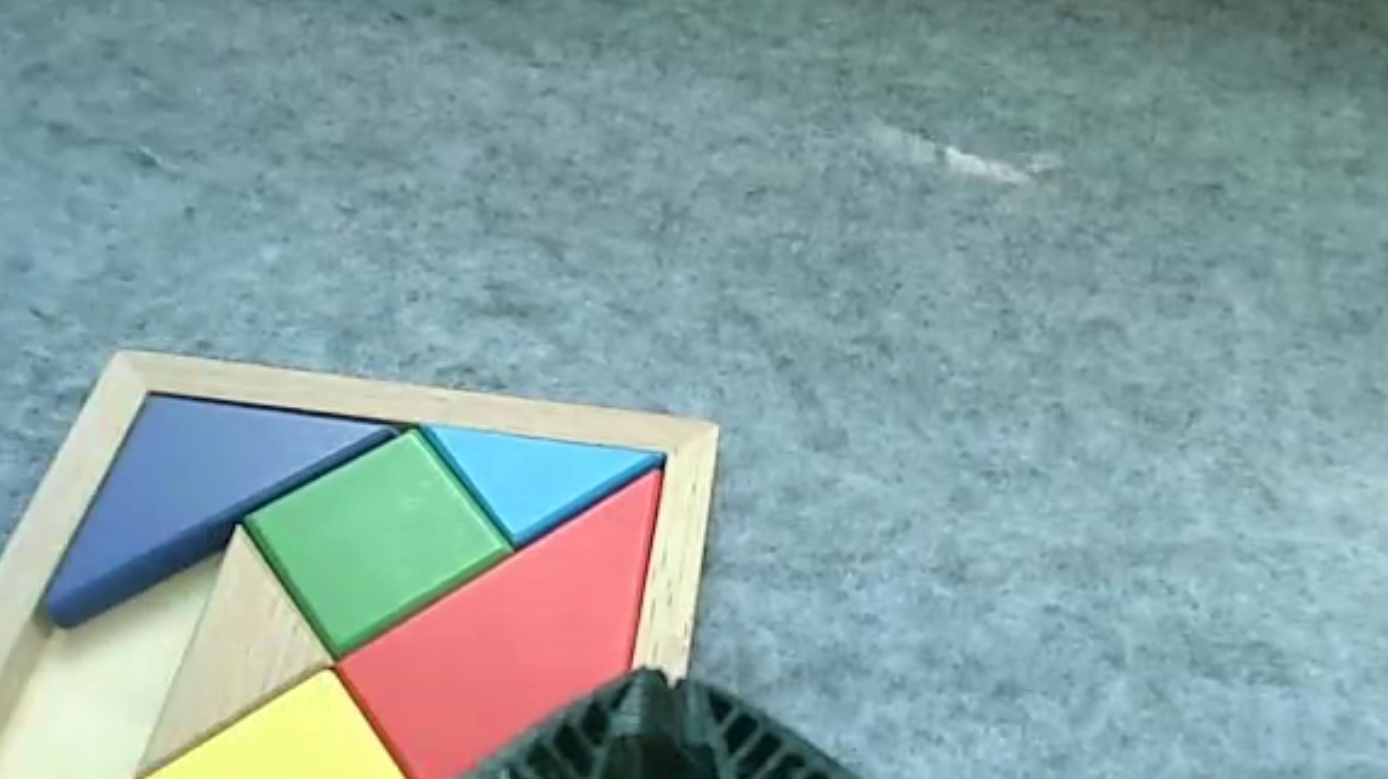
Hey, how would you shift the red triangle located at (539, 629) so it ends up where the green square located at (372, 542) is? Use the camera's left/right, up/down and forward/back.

Left by 1.2 inches, up by 0.6 inches, forward by 0.2 inches.

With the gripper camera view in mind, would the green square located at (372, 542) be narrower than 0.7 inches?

Nope.

